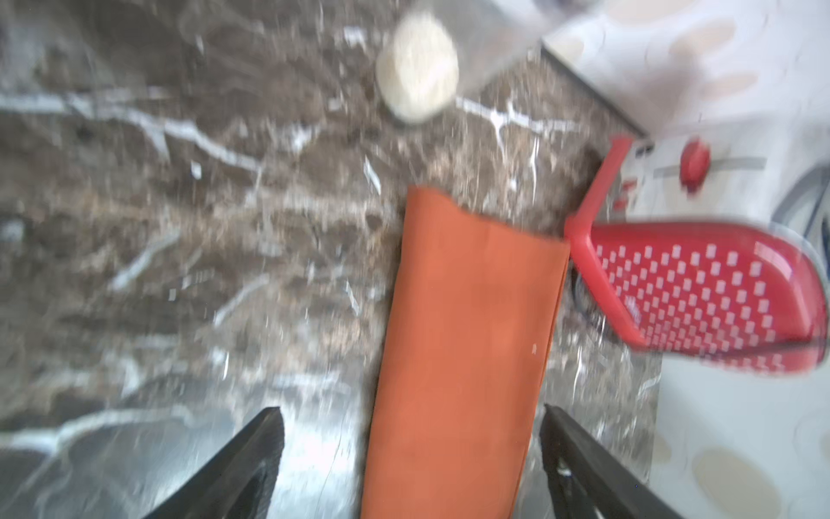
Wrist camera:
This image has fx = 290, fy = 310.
Question: How big is the gap between the gripper tips and the orange fabric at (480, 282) (mm)? Leave out the unit.
Answer: 209

